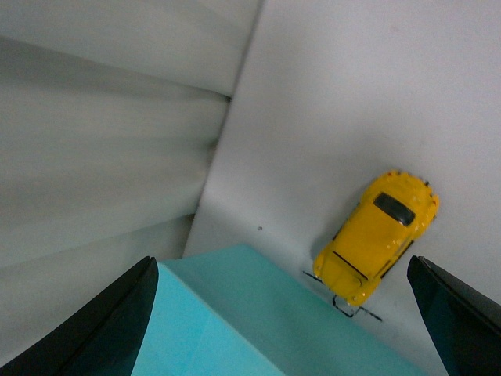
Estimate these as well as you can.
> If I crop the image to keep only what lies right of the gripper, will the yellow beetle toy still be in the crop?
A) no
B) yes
B
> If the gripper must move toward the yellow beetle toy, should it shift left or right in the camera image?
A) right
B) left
A
